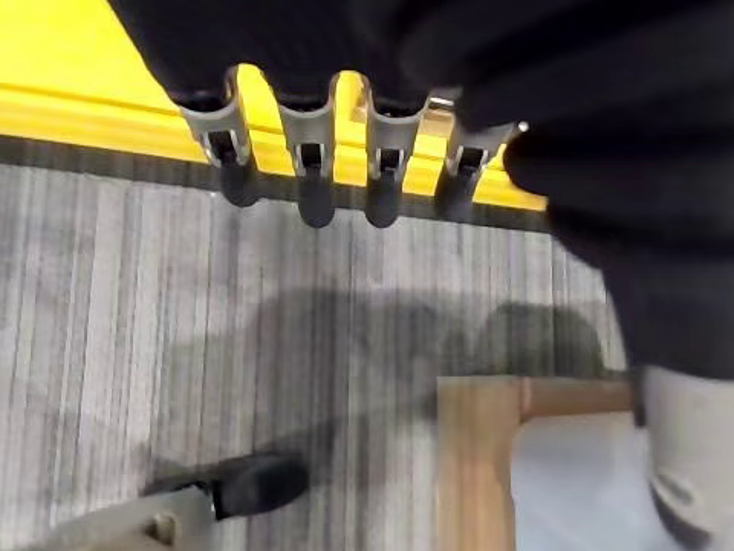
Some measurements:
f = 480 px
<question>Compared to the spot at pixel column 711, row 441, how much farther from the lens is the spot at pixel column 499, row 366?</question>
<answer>about 590 millimetres</answer>
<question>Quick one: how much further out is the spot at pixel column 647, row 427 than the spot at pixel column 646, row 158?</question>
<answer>about 26 millimetres</answer>
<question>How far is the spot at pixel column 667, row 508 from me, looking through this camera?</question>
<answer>about 83 millimetres</answer>
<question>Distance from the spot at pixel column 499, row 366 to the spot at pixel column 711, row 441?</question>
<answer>about 613 millimetres</answer>
